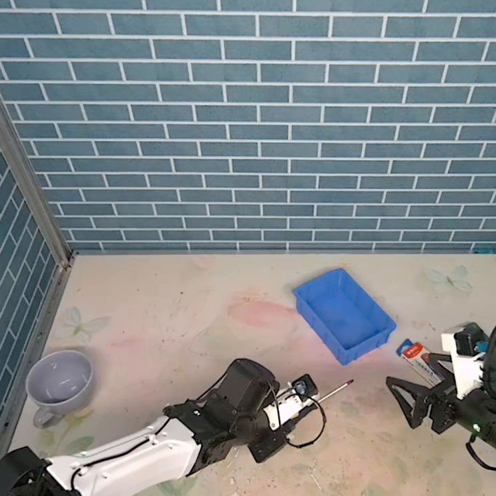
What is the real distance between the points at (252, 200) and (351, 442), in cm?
57.0
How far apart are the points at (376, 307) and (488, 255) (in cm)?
38.5
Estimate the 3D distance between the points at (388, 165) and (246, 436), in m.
0.66
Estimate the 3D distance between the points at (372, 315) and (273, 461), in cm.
37.0
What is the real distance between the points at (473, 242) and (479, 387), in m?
0.64
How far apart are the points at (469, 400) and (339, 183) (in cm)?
59.6
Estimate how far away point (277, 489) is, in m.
0.88
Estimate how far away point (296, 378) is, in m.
0.77
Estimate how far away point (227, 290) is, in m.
1.16
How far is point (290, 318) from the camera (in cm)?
111.1
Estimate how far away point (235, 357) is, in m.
1.04
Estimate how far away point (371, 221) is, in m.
1.20
